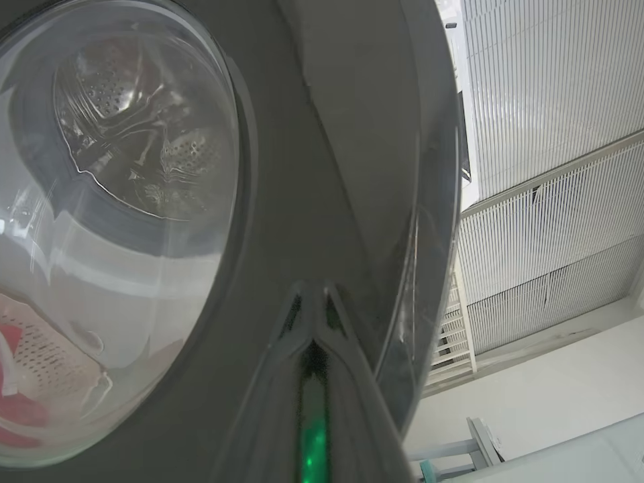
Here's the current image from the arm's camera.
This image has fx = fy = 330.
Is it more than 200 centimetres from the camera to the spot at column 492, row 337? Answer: Yes
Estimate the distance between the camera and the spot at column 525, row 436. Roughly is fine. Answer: 229 centimetres
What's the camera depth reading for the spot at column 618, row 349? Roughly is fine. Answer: 246 centimetres
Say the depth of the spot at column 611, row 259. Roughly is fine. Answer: 238 centimetres
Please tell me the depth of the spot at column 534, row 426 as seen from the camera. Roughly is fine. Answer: 231 centimetres
